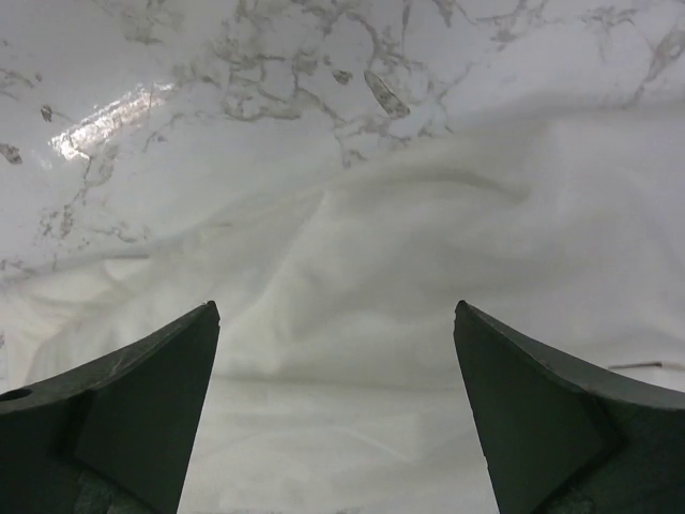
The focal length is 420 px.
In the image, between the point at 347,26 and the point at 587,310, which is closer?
the point at 347,26

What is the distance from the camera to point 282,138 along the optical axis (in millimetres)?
189

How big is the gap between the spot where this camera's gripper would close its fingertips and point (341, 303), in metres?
0.064

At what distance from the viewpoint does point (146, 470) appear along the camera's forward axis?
3.74 inches

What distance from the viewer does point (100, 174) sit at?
0.187 metres

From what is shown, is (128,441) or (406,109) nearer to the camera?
(128,441)

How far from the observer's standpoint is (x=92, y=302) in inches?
7.99

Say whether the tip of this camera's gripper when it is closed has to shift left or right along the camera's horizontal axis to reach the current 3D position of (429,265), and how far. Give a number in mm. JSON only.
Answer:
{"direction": "right", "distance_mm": 47}

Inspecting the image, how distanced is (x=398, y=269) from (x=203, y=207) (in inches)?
3.88

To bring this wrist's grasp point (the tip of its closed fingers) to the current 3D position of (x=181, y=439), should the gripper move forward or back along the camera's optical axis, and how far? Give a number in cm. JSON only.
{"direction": "back", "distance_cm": 3.4}

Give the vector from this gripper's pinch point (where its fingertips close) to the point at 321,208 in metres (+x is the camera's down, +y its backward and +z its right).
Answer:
(-0.044, -0.048, -0.007)

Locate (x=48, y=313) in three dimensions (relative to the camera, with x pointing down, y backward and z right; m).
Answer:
(0.027, -0.203, -0.143)

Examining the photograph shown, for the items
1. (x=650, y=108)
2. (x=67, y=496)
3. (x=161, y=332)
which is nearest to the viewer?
(x=67, y=496)

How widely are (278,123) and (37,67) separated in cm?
10.2

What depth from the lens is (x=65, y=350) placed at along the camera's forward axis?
0.209 metres

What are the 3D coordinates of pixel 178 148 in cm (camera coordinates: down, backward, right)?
(-4.9, -18.7, -7.3)

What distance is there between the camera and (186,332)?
0.120m

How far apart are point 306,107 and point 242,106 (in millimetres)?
28

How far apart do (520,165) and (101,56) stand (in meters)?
0.194

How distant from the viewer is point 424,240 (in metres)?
0.207

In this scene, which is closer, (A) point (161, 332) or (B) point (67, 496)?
(B) point (67, 496)

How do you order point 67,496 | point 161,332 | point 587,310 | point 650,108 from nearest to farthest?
point 67,496 < point 161,332 < point 650,108 < point 587,310

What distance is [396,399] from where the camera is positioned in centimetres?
23.2

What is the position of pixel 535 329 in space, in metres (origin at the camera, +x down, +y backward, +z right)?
(0.039, -0.227, 0.107)

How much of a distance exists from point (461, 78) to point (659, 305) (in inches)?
6.62

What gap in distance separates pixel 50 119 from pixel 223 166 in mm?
75

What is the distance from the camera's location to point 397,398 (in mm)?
232
